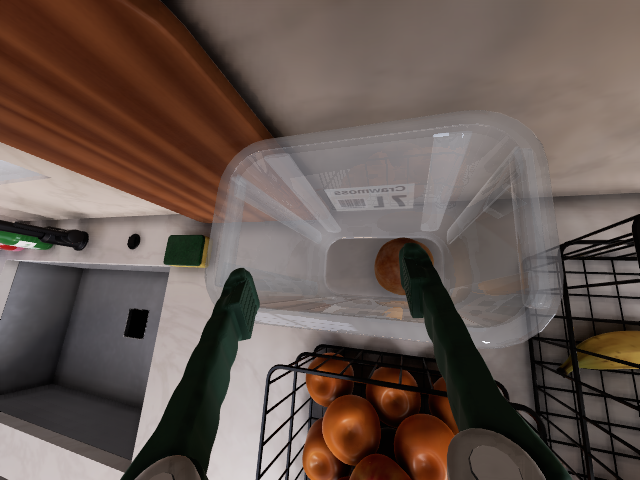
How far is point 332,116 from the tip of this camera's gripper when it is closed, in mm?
161

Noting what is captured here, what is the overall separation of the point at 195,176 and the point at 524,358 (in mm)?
502

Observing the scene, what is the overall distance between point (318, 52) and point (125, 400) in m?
1.041

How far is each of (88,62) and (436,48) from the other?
0.236 m

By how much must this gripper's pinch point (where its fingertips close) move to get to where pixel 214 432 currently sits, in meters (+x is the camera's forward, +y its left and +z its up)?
(-0.082, 0.042, -0.044)

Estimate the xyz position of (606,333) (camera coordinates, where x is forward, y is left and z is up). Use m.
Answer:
(0.305, -0.340, -0.111)

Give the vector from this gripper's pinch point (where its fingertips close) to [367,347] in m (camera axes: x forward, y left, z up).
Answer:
(0.235, -0.072, -0.146)

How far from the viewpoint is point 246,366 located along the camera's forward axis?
1.529 ft

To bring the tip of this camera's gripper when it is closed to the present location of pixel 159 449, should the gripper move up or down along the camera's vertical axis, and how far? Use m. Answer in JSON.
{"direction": "down", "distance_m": 0.033}

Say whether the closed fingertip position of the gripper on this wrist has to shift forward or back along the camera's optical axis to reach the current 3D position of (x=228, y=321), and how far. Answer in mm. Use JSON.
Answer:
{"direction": "back", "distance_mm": 44}

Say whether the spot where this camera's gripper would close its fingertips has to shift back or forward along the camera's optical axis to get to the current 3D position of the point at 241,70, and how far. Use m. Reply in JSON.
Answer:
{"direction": "forward", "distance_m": 0.028}

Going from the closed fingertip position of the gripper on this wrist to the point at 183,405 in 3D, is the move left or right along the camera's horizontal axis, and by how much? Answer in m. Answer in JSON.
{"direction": "left", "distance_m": 0.049}

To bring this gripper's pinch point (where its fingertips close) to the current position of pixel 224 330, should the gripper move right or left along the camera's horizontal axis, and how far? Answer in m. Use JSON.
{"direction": "left", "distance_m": 0.050}

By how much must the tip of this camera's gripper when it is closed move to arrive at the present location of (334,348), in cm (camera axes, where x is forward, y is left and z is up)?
(24.7, -2.0, -15.2)

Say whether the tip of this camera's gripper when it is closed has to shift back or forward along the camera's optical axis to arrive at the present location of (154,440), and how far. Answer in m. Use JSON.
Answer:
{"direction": "back", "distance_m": 0.100}

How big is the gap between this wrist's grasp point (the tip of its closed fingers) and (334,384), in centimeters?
24.0

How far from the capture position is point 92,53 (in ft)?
0.547

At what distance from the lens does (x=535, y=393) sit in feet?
1.085

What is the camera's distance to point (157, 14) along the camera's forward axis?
14.6 cm

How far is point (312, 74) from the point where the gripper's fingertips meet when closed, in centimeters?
15.8
